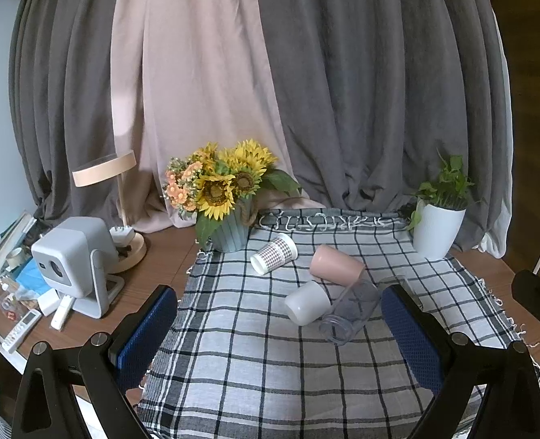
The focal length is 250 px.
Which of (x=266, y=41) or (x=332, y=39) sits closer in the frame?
(x=332, y=39)

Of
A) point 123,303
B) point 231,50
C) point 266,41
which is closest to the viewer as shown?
point 123,303

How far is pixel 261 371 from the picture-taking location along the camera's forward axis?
0.34 metres

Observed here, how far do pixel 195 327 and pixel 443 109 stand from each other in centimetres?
77.7

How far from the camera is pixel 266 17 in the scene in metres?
0.51

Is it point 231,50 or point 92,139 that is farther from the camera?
point 92,139

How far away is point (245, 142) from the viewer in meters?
0.63

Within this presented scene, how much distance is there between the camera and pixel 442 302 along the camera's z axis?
0.42 meters

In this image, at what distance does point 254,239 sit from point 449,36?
2.614 ft

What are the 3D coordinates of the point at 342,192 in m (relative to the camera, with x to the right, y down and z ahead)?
(0.213, -0.079, 0.704)

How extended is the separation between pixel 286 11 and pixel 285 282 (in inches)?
26.45

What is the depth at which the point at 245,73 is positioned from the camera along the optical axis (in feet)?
1.80

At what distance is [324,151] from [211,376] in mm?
583

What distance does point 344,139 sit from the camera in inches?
24.36

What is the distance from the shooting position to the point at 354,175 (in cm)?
67.5

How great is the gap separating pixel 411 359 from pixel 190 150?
0.67 meters

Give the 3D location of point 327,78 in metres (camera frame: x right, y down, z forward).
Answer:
(0.146, -0.359, 0.549)

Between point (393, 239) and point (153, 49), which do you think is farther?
point (393, 239)

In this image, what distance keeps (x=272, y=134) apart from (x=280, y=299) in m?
0.42

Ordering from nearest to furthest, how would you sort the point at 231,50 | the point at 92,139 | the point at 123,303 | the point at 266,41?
the point at 123,303, the point at 231,50, the point at 266,41, the point at 92,139

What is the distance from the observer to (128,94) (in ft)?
1.88

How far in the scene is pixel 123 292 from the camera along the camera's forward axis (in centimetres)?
50.7

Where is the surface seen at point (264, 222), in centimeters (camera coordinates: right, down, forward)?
(-1.6, 0.8, 74.5)
